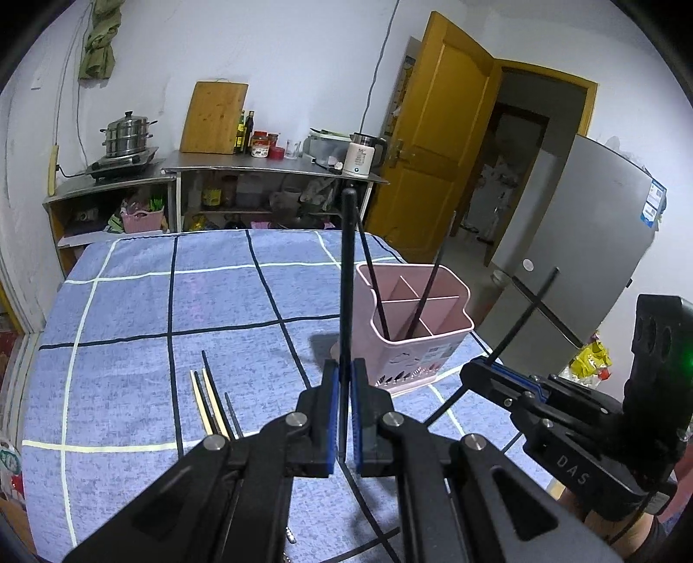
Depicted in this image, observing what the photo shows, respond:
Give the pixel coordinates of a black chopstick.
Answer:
[346, 282]

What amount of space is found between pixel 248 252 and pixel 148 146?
129.9cm

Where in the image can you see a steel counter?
(268,163)

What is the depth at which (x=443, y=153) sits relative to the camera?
1.521 meters

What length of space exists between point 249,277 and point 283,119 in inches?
53.35

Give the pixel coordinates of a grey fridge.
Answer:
[576,243]

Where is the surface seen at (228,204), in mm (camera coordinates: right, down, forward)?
(-668, -543, 1390)

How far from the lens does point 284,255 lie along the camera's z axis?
532 millimetres

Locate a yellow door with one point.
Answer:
(437, 143)

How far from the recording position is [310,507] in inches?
7.67

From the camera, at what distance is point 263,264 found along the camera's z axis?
489mm

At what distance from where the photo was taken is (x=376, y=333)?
25.7cm

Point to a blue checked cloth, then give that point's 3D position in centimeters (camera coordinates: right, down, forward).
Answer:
(130, 312), at (-31.7, 2.2, 30.5)

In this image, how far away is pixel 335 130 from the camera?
1.483 metres

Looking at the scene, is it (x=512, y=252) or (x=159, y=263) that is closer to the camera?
(x=159, y=263)

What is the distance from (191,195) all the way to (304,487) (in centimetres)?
147.4

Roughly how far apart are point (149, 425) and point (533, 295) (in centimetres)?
130.3

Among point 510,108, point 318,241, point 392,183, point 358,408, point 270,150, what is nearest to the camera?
point 358,408

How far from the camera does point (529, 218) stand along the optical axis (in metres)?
2.253

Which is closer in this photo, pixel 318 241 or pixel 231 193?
pixel 318 241

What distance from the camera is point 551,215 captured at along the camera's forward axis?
0.837 m

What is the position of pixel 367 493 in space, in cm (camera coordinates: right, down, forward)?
(2.5, 19.9, 21.7)
